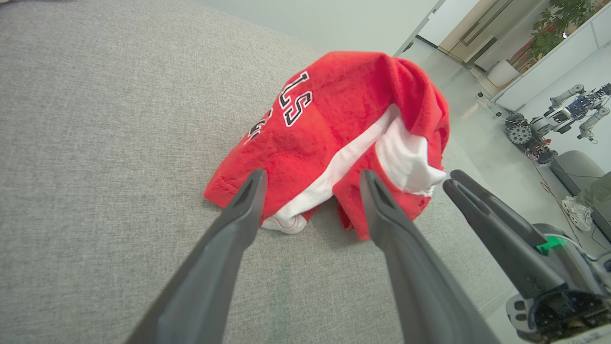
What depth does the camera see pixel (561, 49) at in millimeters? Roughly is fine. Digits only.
2281

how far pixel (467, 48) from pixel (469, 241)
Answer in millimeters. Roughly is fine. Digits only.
4031

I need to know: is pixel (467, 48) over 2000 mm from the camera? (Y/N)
Y

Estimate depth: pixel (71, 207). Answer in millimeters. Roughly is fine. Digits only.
117

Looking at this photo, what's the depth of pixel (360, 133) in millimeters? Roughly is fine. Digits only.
149

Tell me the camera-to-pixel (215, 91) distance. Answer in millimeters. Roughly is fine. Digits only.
207

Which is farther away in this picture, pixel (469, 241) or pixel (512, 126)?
pixel (512, 126)

